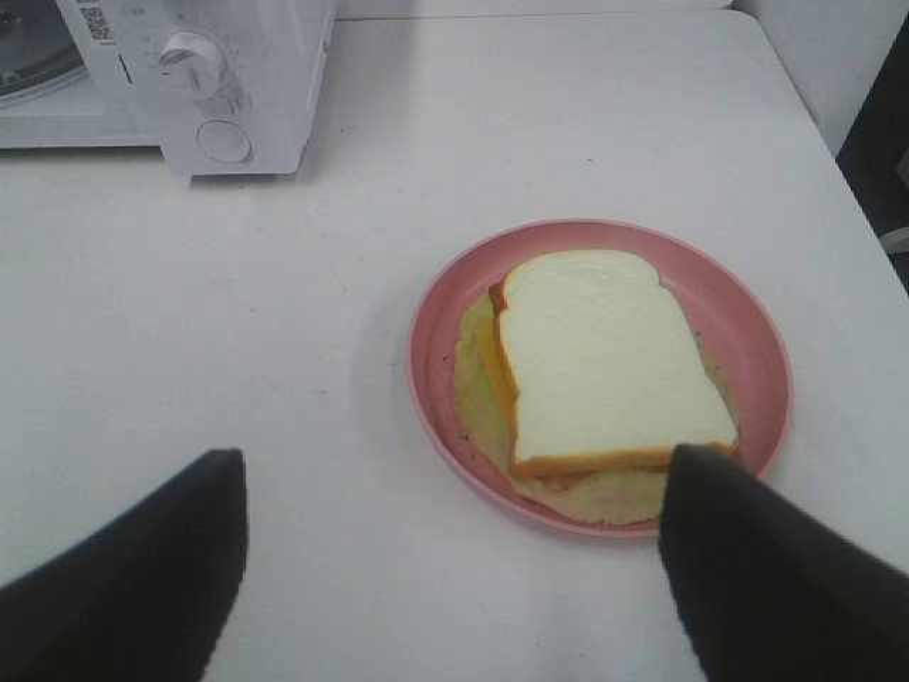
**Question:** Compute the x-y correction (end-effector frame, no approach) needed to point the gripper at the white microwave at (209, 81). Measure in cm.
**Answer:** Left by 14.3 cm / up by 4.9 cm

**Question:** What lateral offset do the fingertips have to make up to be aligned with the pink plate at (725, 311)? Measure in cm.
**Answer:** Right by 17.0 cm

